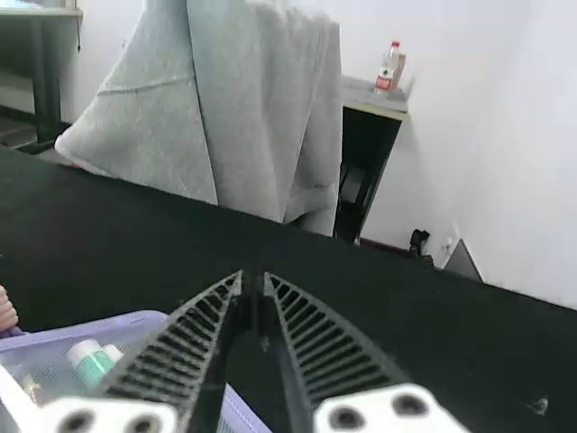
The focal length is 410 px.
How far away from the viewer does the pouch @ (93, 366) sit? Use cm. Just the number.
Answer:
26.8
checking depth order, the spot at pixel (573, 258) or the spot at pixel (226, 116) nearer the camera?
Answer:
spot at pixel (226, 116)
distance camera the spot at pixel (21, 124)
Use cm. Just the number.
Answer:
220.4
Need depth of the spot at pixel (464, 193) from the camera. Use cm. Just the number.
Answer:
126.1
How far off is the pouch @ (93, 366) from the spot at pixel (116, 176)? Use cm. Just the number.
Answer:
29.2
I'd like to know the distance between the spot at pixel (226, 116) and the spot at pixel (573, 258). Use cm. Just the number.
Answer:
66.1
How far away from the viewer does the spot at pixel (246, 233) sit? Use cm. Just the number.
Answer:
44.9
